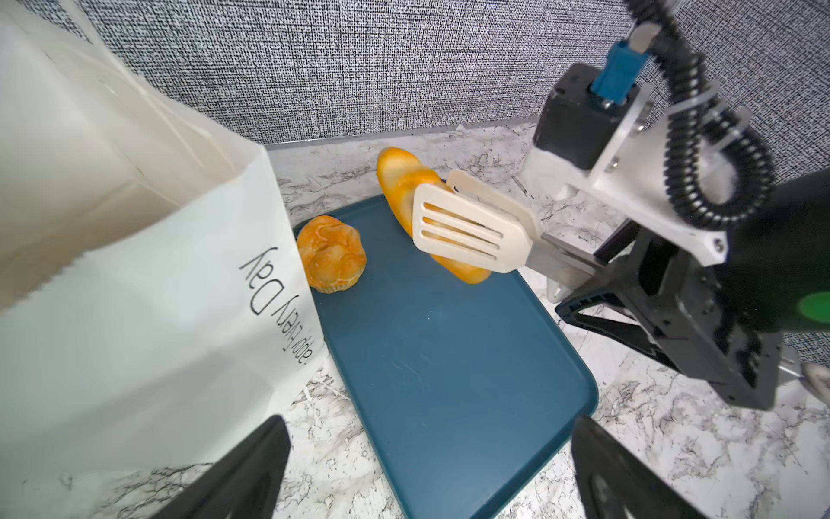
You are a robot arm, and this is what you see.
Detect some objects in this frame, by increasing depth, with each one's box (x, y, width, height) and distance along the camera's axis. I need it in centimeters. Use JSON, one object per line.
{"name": "white paper bag", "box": [0, 59, 326, 422], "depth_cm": 10.9}
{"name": "round brown pastry", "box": [297, 215, 70, 79], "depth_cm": 32.7}
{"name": "blue tray", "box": [312, 196, 286, 323], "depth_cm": 33.4}

